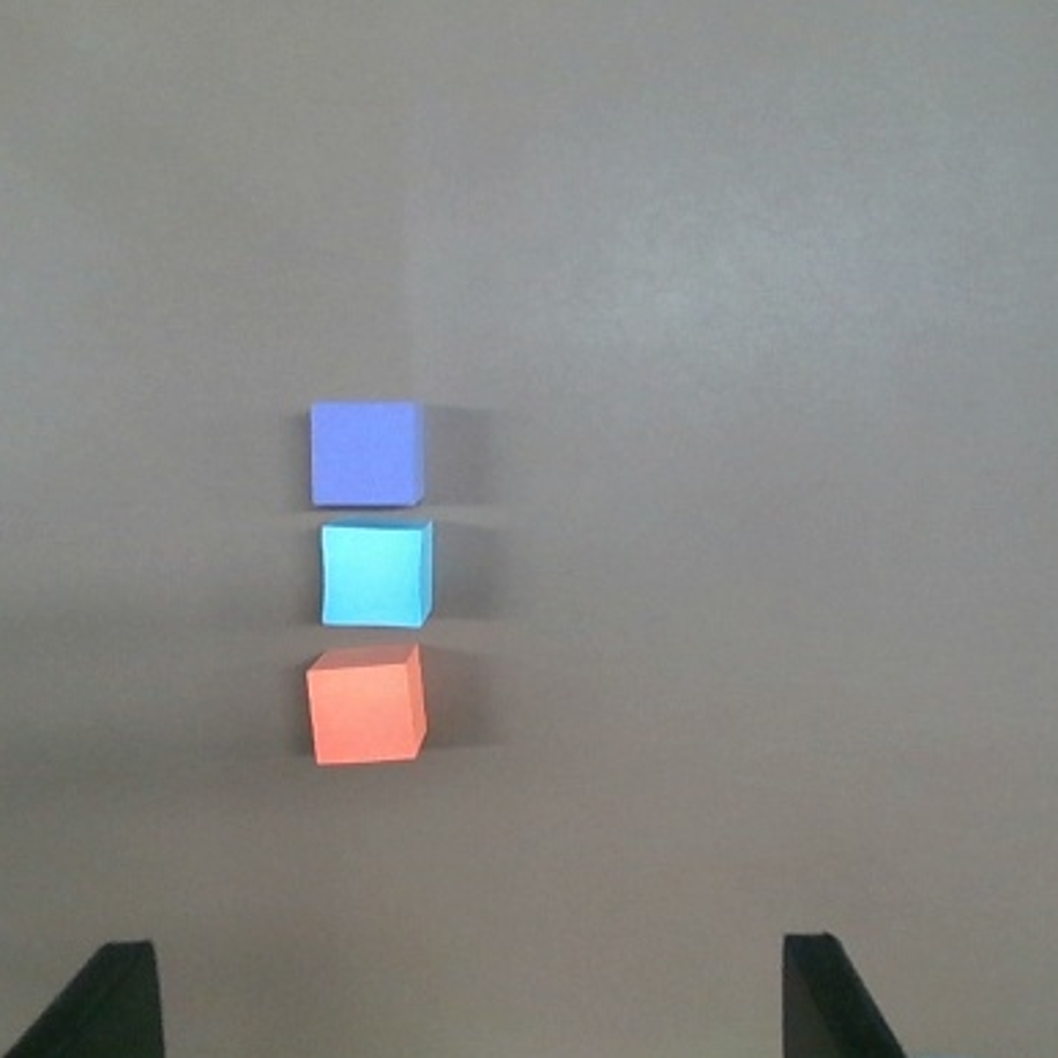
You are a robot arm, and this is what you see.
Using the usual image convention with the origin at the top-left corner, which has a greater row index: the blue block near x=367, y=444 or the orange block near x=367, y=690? the orange block
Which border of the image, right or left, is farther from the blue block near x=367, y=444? right
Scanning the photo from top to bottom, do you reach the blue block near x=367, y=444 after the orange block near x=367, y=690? no
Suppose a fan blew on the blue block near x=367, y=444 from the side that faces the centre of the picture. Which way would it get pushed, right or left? left
